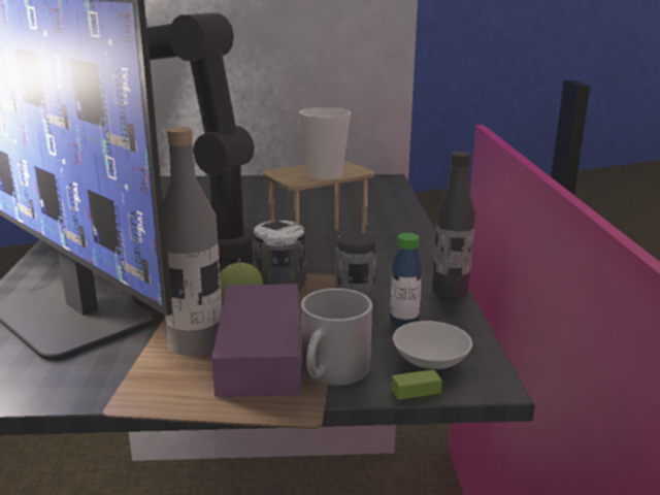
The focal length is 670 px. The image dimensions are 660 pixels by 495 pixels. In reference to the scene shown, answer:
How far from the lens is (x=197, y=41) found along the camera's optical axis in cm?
109.7

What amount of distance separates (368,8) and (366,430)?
1.228 m

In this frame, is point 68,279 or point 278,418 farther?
point 68,279

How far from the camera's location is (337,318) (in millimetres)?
910

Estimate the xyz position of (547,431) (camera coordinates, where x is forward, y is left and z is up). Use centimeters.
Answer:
(128.3, -41.4, -35.1)

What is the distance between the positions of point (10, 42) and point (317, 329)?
563 mm

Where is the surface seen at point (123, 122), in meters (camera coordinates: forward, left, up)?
(0.742, 0.228, 0.138)

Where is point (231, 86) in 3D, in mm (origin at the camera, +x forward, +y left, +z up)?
(1668, 244, 400)

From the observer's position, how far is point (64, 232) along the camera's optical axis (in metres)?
0.943

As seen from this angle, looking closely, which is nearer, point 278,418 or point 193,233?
point 278,418

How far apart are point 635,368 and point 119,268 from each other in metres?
0.715

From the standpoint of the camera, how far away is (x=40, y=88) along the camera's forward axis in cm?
87.3

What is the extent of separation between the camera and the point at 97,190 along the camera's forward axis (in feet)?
2.732

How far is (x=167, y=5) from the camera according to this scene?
5.221 feet

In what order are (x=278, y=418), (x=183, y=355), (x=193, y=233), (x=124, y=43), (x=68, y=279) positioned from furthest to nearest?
1. (x=68, y=279)
2. (x=183, y=355)
3. (x=193, y=233)
4. (x=278, y=418)
5. (x=124, y=43)

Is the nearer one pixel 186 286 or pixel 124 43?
pixel 124 43

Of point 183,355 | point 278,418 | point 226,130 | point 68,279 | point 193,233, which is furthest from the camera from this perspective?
point 226,130

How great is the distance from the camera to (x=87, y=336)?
0.944 metres

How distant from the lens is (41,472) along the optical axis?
2.019 metres

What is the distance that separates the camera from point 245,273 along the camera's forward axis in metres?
1.024

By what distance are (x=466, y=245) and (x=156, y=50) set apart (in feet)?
2.058

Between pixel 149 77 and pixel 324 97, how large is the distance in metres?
1.034

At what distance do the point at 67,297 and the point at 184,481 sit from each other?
1.143 m
